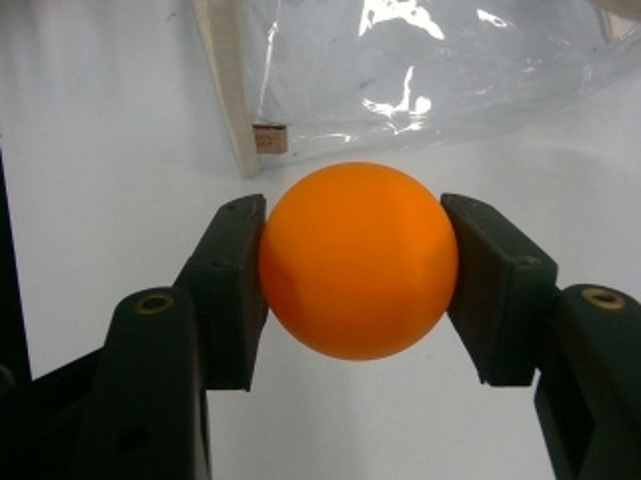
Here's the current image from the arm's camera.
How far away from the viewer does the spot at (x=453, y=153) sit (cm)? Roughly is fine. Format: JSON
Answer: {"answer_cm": 27}
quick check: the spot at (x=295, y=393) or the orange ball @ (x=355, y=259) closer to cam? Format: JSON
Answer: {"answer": "orange ball @ (x=355, y=259)"}
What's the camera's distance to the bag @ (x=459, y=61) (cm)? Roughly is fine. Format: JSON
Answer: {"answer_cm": 27}
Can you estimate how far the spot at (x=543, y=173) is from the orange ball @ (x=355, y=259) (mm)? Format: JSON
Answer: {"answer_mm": 220}
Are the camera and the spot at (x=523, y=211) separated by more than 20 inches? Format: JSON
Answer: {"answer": false}
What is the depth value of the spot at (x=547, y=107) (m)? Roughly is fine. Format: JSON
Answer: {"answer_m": 0.26}
